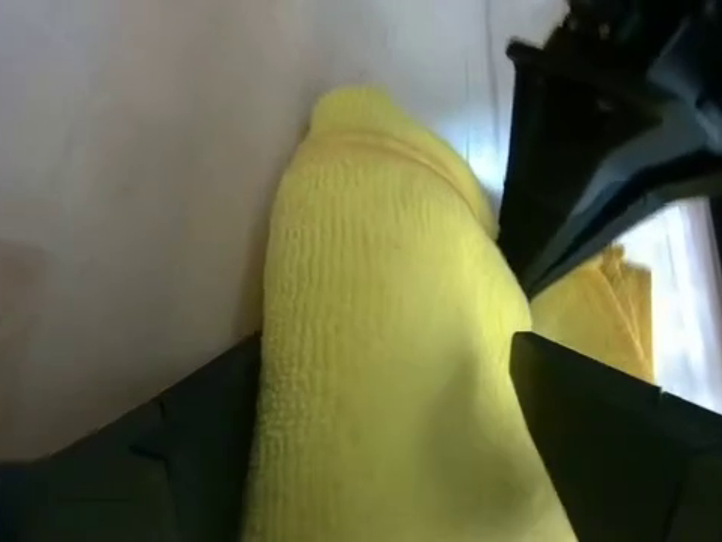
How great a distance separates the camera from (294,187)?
110 millimetres

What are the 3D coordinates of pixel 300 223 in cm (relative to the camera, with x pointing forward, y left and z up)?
(10.4, 1.3, 1.0)

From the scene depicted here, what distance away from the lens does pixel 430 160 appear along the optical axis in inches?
5.11

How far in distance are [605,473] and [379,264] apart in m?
0.055

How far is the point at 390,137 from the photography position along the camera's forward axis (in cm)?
12.5

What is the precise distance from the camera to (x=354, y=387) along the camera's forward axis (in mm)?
92

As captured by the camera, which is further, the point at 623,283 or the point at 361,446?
the point at 623,283

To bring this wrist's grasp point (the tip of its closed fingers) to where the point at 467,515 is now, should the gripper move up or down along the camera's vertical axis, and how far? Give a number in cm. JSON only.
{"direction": "down", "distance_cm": 3.2}

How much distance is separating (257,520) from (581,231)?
0.390 ft

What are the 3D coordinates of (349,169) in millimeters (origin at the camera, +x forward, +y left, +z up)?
(112, 3, 23)

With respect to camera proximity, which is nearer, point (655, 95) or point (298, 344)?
point (298, 344)

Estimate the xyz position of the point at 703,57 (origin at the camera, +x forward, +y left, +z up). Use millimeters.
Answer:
(117, -82, 51)

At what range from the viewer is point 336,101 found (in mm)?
130

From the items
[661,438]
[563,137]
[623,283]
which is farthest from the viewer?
[623,283]

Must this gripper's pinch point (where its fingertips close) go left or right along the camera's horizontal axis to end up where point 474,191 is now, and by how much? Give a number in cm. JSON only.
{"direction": "right", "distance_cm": 2.4}

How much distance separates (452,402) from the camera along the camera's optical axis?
0.337ft

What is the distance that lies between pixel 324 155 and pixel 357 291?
0.035 metres

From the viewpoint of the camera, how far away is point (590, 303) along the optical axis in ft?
0.545

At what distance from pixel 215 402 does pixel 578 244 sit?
0.120 m

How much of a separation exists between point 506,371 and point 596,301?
7.1 cm

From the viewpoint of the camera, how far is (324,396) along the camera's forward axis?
90 millimetres

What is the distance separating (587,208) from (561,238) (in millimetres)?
11

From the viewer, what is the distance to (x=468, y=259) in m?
0.120

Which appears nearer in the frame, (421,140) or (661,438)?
(661,438)

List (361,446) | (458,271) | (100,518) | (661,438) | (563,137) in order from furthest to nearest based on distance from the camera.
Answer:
(563,137) > (458,271) > (361,446) > (661,438) > (100,518)

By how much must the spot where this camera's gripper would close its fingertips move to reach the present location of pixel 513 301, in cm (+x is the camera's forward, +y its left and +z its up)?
(2.4, -3.1, 1.0)

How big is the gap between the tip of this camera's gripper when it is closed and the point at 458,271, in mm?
23
